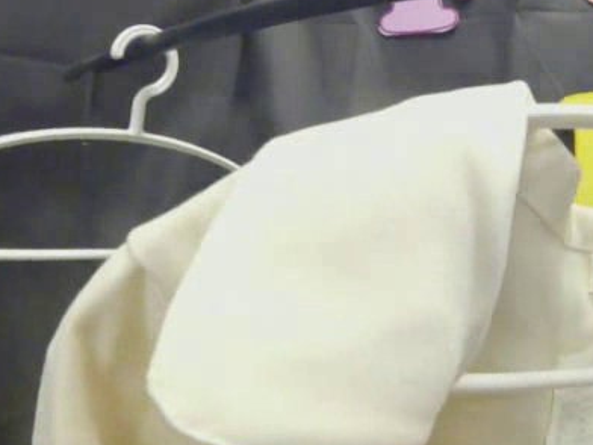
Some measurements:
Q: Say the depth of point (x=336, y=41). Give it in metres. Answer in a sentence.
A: The camera's distance to point (x=336, y=41) comes out to 1.039 metres.
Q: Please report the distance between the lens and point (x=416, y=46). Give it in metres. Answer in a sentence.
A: Relative to the camera, point (x=416, y=46) sits at a depth of 0.947 metres.
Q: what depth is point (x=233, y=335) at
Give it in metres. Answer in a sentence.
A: Looking through the camera, point (x=233, y=335) is about 0.090 metres away.
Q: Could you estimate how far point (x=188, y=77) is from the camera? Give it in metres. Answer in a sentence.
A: Along the camera's viewing axis, point (x=188, y=77) is 1.013 metres out.
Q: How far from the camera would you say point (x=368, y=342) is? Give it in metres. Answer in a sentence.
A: The estimated depth of point (x=368, y=342) from the camera is 0.091 metres.
